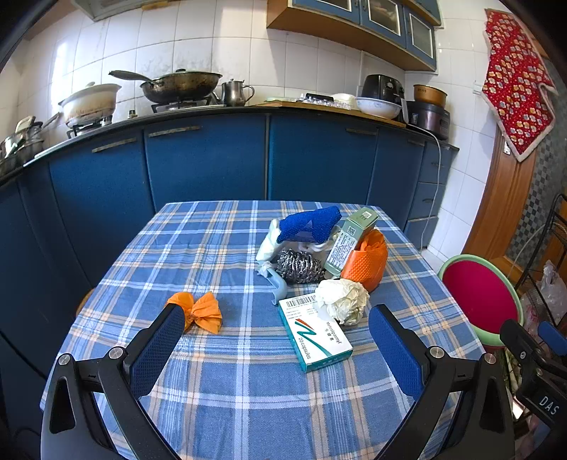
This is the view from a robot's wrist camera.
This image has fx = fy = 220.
The spot at (140, 363) appears at a camera distance of 6 cm.
The spot at (248, 63) lies at roughly 84 cm from the camera.
Measured from the camera, the spot at (215, 155) is 60 cm away.
The camera sees the spot at (177, 118) at a depth of 50 cm.
The spot at (282, 283) and the spot at (248, 63) sit about 113 cm from each other.
Compared with the spot at (287, 240), the spot at (345, 63) is farther from the lens by 70 cm.
